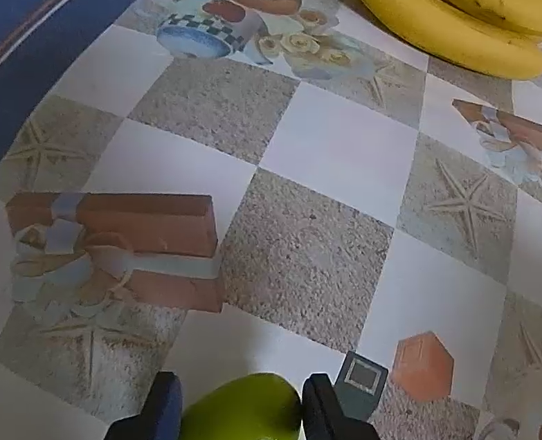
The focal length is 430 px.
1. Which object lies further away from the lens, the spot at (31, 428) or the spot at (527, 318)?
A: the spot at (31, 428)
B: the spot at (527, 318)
B
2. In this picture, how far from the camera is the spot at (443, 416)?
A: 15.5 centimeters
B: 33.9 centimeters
A
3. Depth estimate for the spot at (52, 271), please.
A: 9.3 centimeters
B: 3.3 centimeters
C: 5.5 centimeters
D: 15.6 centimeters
D
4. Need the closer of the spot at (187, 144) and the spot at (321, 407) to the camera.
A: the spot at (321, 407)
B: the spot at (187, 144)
A
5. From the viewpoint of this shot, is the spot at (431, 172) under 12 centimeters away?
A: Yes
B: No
B
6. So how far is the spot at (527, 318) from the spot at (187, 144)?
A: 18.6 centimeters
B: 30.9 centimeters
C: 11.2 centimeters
A
